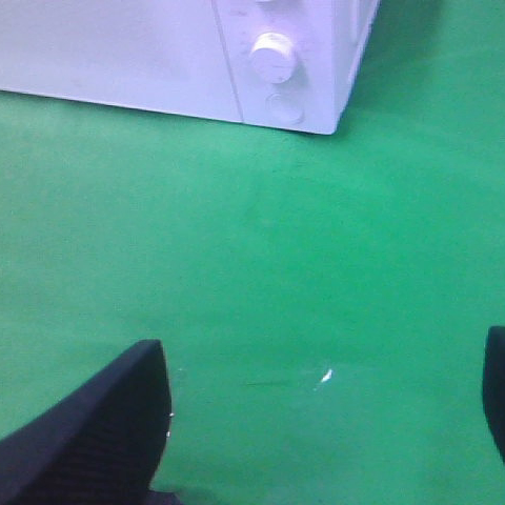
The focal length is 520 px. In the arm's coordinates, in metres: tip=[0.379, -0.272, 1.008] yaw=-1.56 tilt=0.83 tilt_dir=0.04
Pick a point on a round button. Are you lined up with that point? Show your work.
Round button: at (274, 60)
Going straight down, the gripper lands at: (322, 470)
Gap right in the picture: about -0.036 m
Gap up in the picture: about 0.291 m
Picture right, in the arm's axes = (cos(yaw), sin(yaw)) = (cos(-1.56), sin(-1.56)) = (0.011, -1.000)
Picture up, in the arm's axes = (-sin(yaw), cos(yaw)) = (1.000, 0.011)
Move = gap right * picture right + gap up * picture up = -0.036 * (0.011, -1.000) + 0.291 * (1.000, 0.011) = (0.291, 0.039) m
New position = tip + move = (0.379, -0.272) + (0.291, 0.039) = (0.670, -0.233) m
Distance to move = sqrt(0.291^2 + 0.039^2) = 0.294 m
Lined up (within 0.02 m)? 0.294 >= 0.02, so no
